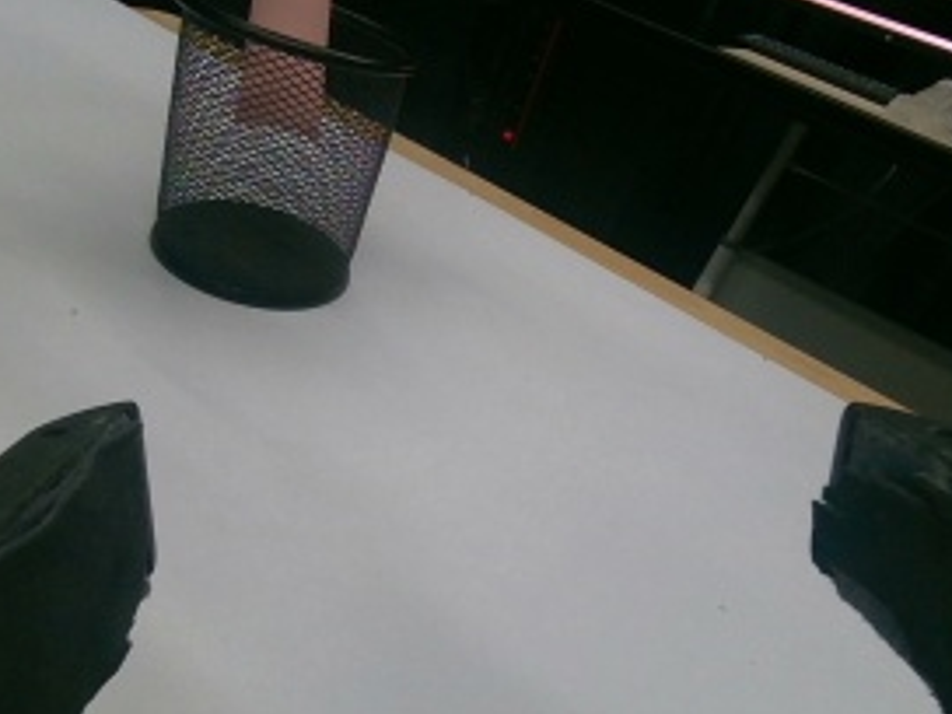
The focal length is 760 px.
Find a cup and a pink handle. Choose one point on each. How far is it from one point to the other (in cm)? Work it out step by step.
Cup: pixel (278, 159), depth: about 26.2 cm
Pink handle: pixel (288, 1), depth: about 28.5 cm
Offset across the image: about 6.7 cm
Depth offset = 28.5 - 26.2 = 2.3 cm
Total distance = sqrt(offset across the image^2 + depth offset^2) = sqrt(6.7^2 + 2.3^2) = 7.1 cm
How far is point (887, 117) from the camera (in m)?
1.04
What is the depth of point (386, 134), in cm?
28.2
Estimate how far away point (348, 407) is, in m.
0.26
